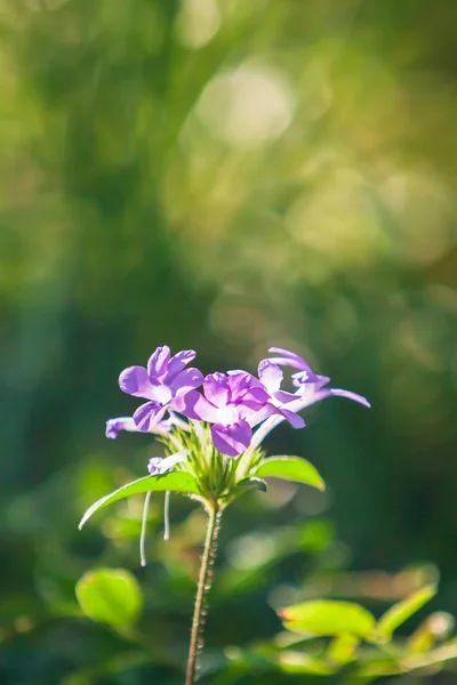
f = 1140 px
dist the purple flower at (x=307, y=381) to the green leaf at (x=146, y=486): 2.6 inches.
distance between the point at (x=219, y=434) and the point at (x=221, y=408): 0.5 inches.
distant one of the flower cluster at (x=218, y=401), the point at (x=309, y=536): The point at (x=309, y=536).
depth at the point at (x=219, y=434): 14.9 inches.
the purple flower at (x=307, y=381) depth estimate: 15.8 inches.
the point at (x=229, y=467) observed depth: 16.4 inches.
